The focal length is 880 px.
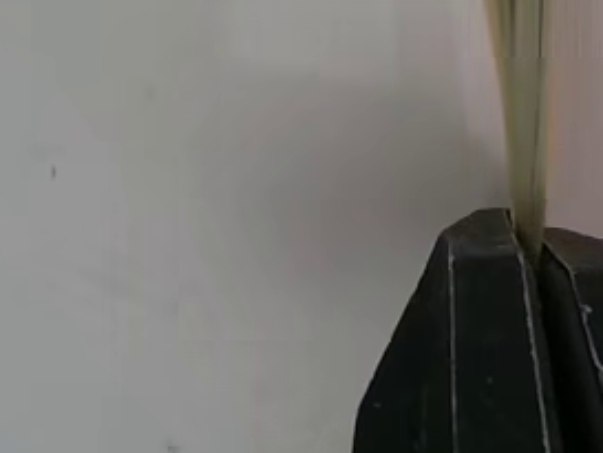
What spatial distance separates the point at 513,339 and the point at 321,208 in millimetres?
55

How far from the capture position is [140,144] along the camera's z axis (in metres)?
0.127

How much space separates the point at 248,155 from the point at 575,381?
66 millimetres

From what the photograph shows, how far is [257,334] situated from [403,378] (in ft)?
0.190

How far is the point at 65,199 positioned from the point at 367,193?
43 mm

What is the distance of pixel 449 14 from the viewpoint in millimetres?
113

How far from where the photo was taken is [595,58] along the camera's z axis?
0.354 feet

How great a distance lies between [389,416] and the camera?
0.068 meters

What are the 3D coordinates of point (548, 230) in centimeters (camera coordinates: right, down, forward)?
(2.6, 0.1, 9.0)

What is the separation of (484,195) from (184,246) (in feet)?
0.140

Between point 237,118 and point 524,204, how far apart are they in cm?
4.1

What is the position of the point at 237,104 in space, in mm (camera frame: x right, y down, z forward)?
(-8, -17, 123)

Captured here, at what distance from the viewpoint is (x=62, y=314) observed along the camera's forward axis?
0.132 m

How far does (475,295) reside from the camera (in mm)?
75

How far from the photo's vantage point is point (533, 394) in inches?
2.53

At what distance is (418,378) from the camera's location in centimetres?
6.9

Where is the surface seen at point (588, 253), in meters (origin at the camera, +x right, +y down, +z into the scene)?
(0.028, 0.003, 0.081)

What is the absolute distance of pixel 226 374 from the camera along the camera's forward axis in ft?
0.419
